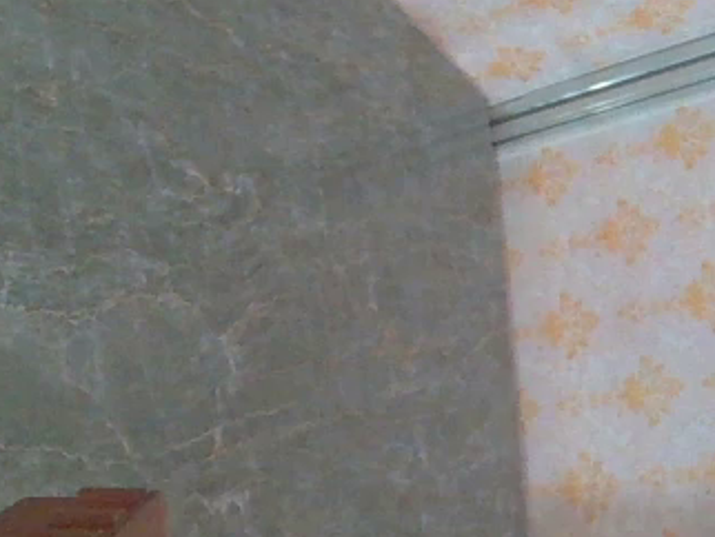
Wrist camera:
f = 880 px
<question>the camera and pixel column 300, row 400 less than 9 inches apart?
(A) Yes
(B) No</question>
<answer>B</answer>
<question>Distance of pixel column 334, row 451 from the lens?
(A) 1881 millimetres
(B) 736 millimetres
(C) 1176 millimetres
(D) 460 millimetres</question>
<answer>D</answer>
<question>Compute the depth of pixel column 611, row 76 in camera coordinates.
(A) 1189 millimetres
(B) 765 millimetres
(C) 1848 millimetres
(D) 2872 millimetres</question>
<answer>B</answer>
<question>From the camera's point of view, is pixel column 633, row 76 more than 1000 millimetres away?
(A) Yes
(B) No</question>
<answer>B</answer>
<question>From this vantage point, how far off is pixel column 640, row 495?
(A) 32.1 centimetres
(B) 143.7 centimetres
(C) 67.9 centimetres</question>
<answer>C</answer>
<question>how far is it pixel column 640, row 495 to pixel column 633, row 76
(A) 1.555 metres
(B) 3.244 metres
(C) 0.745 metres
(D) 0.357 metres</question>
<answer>D</answer>
